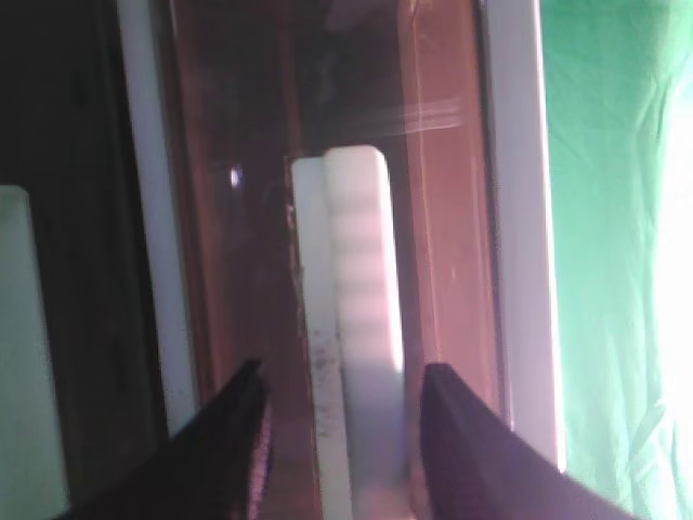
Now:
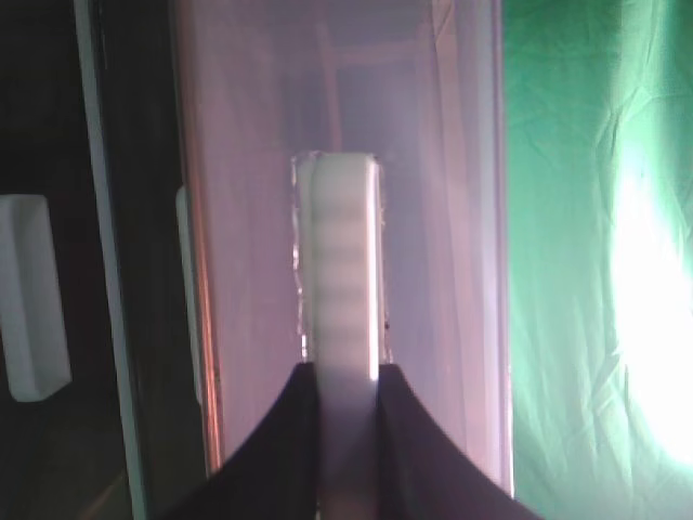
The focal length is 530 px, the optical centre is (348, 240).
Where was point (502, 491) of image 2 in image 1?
on the gripper
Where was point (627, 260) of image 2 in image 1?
[677, 281]
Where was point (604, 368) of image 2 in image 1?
[646, 423]
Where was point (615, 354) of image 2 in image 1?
[660, 405]
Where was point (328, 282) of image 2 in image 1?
moved
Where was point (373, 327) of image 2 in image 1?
moved
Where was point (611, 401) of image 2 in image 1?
[654, 464]
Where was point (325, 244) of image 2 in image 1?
moved
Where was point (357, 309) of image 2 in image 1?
moved
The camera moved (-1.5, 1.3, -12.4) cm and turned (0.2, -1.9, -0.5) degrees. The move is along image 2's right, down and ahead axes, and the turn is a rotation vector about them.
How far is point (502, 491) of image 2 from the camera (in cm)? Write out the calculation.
Same point in image 1: it moves with the camera, so can't triangulate
Estimated depth ≈ 7.1 cm
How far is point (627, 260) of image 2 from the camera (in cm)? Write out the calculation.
Same point in image 1: (677, 281)
Lens distortion: small
Corrected for the turn = (677, 281) rotated by (-0.2, 1.9, 0.5) degrees = (702, 287)
Disparity in x = 702 - 627 = 75 px
Pixels from centre = 702 - 348 = 354 px
Depth = (focal length · move right - pixels from centre · move ahead) / disparity = (530 · (-1.5) - 354 · (-12.4)) / 75 = (-795 - (-4389.6)) / 75 = 3594.6 / 75 = 47.9 cm
